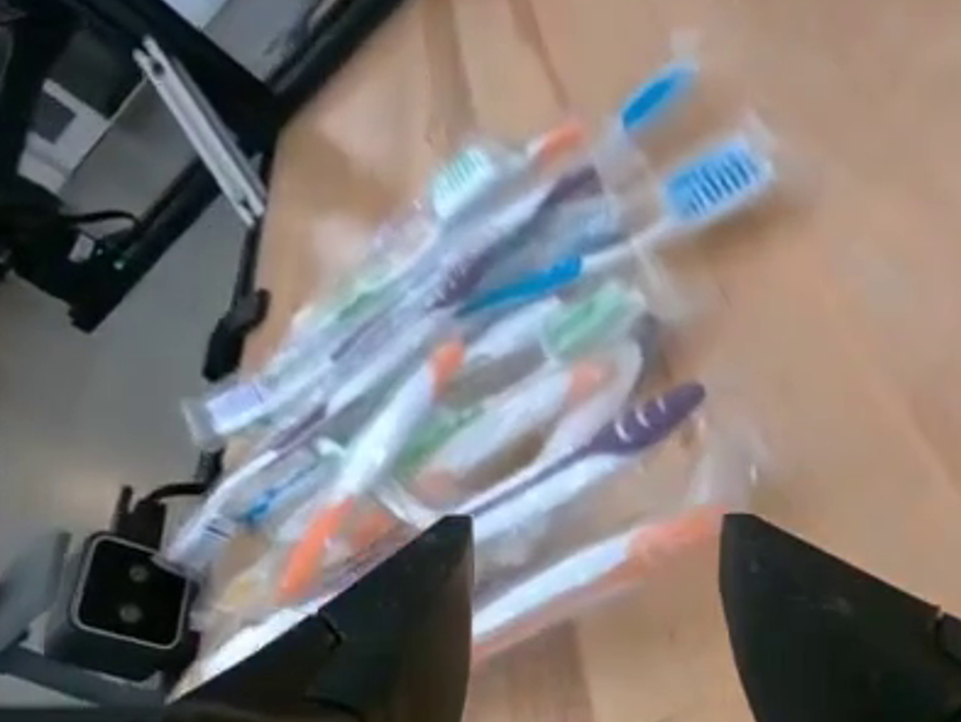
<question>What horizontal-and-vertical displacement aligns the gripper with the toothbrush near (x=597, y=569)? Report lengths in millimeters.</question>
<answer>The planar move that aligns the end effector with the toothbrush near (x=597, y=569) is 8 millimeters right and 46 millimeters down.</answer>
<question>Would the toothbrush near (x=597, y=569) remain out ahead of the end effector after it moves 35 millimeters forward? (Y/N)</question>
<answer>Y</answer>
